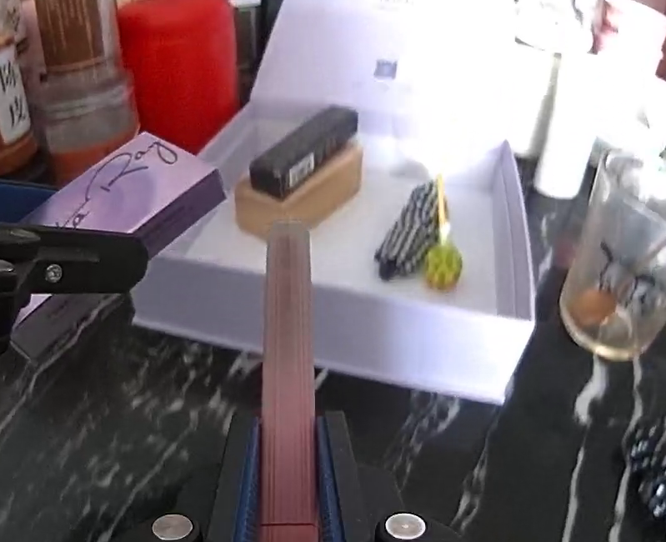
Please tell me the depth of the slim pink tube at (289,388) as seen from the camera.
approximately 12.4cm
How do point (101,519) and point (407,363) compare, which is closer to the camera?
point (101,519)
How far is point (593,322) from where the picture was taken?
approximately 28.6cm
